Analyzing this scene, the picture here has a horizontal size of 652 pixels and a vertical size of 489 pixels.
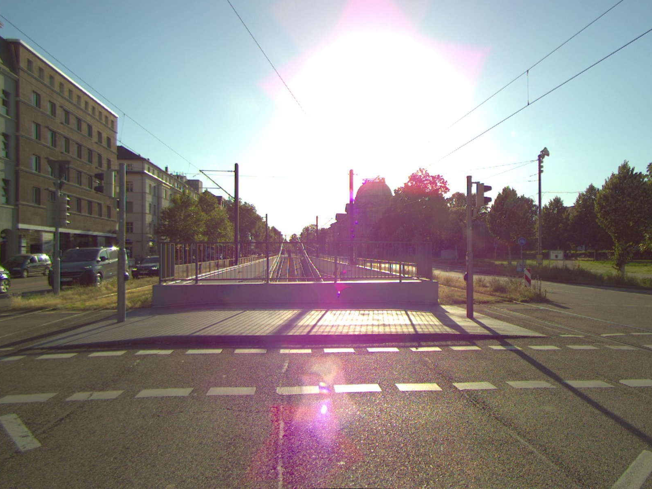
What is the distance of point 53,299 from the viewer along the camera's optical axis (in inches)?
502

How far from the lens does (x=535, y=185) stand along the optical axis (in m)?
42.5

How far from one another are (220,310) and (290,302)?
6.85 ft

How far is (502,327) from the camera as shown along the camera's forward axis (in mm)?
7820

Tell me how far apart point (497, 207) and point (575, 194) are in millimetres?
47370

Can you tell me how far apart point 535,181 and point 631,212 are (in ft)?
63.9

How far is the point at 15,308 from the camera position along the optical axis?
11.1m

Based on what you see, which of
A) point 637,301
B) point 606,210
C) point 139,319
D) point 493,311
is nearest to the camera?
point 139,319

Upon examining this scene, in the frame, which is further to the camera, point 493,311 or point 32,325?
point 493,311

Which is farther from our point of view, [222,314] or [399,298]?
[399,298]

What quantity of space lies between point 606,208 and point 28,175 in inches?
1951

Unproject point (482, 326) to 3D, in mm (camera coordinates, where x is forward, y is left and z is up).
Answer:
(7798, -3125, -1562)

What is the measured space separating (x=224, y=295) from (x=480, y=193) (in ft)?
24.1

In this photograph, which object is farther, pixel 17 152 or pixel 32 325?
pixel 17 152

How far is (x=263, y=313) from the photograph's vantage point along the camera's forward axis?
8.79 metres

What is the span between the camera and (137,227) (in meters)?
71.4

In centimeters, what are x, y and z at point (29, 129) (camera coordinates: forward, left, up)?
(4144, 2909, 1084)

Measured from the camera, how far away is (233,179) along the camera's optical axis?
2762 centimetres

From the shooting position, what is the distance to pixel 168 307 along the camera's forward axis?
1006cm

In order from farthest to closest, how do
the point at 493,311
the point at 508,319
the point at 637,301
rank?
the point at 637,301 > the point at 493,311 > the point at 508,319

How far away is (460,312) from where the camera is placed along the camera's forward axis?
956 centimetres

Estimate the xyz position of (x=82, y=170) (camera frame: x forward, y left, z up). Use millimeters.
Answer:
(50685, 29462, 8577)

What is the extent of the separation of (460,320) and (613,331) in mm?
2928
